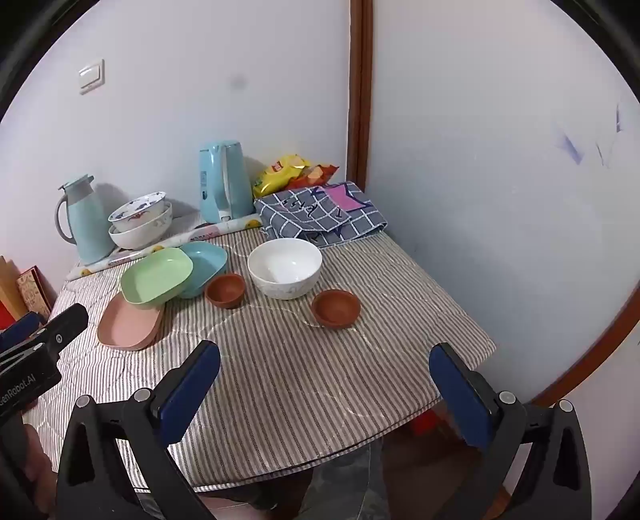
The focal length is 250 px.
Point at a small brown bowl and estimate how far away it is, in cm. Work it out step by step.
Pixel: (334, 307)
Edge pixels: (311, 309), (360, 309)
Size in pixels = 360 - 311 = 49 px
Physical size: about 7.3 cm
Distance from the camera = focal length * physical size / size in pixels = 250 * 7.3 / 49 = 37.2 cm
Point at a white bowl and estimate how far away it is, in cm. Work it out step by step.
Pixel: (283, 266)
Edge pixels: (248, 268), (320, 268)
Size in pixels = 320 - 248 = 72 px
Physical size: about 11.8 cm
Distance from the camera = focal length * physical size / size in pixels = 250 * 11.8 / 72 = 41.0 cm
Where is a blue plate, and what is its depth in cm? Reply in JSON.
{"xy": [207, 257], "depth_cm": 47.2}
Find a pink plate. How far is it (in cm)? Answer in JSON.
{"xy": [125, 327], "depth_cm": 32.4}
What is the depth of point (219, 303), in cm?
35.9
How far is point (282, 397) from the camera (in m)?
0.279
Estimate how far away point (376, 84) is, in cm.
56.8
